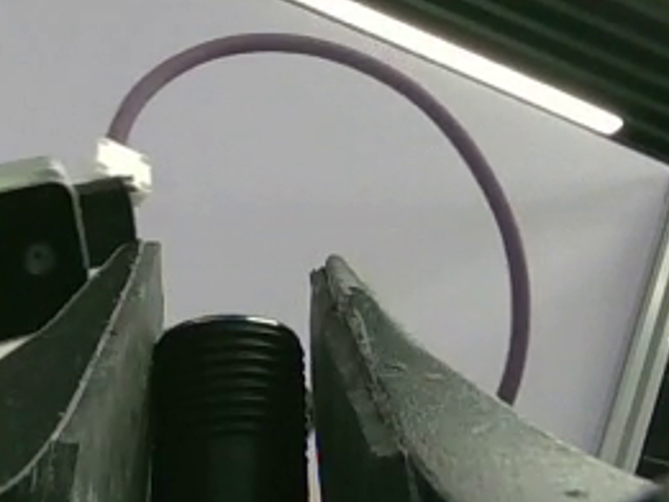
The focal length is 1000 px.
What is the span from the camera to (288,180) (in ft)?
2.965

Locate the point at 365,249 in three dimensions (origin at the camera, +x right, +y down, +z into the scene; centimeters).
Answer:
(2.5, -0.3, 90.4)

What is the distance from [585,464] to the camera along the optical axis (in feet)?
0.249

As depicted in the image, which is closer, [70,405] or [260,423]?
[70,405]

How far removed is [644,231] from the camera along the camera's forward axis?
0.950 m

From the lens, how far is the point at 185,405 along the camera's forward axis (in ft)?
0.444

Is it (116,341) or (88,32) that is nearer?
(116,341)

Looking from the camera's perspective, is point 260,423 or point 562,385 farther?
point 562,385

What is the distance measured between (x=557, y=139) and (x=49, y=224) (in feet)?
2.504

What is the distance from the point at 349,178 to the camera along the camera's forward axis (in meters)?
0.913

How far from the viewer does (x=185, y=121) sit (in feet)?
2.946

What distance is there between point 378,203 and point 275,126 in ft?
0.380

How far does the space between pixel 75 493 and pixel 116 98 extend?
2.794 feet

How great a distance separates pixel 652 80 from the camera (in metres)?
2.753

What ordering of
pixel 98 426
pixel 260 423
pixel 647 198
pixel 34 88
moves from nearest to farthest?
pixel 98 426 < pixel 260 423 < pixel 34 88 < pixel 647 198

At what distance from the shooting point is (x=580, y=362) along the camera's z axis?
3.014 ft

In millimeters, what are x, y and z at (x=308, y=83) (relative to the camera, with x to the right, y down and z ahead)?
(-25, -156, 923)

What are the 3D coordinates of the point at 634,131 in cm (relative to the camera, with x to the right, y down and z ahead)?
(86.6, -35.3, 300.1)

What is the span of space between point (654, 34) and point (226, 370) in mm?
2636

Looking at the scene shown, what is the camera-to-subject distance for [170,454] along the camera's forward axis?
5.25 inches

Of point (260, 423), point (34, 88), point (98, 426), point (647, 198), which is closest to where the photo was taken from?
point (98, 426)

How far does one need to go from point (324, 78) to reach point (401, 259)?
7.15 inches

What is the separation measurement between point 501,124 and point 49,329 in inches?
34.15
